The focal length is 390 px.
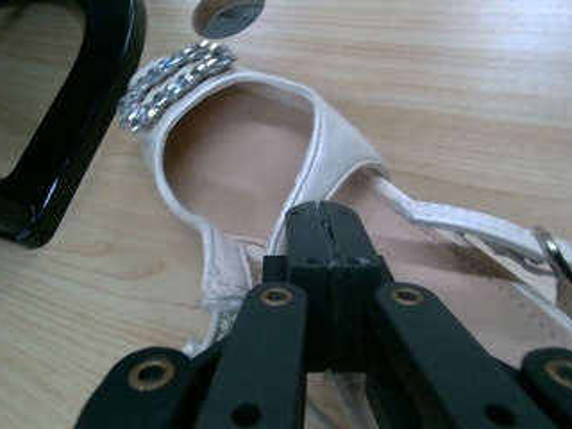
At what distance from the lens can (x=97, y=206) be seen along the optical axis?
210 mm

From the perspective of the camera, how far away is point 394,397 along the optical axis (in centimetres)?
7.0

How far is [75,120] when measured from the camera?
224 mm

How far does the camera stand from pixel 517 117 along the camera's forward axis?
166 millimetres

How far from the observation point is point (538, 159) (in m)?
0.156

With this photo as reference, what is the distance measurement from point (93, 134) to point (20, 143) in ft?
0.208

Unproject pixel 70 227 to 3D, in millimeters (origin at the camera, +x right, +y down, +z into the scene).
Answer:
(-116, 7, 210)

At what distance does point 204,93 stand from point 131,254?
86mm

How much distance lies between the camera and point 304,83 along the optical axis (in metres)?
0.204

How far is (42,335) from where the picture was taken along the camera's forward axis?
18.9 centimetres

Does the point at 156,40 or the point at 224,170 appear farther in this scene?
the point at 156,40

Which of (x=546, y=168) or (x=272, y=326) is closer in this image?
(x=272, y=326)

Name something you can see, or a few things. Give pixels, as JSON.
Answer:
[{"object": "round metal disc", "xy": [233, 13]}]

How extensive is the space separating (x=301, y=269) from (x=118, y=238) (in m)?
0.147

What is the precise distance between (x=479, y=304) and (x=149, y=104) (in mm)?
155

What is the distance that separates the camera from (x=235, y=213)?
18.2 cm

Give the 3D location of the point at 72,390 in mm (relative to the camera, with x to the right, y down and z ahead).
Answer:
(-96, 79, 173)

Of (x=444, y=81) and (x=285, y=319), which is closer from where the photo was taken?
(x=285, y=319)
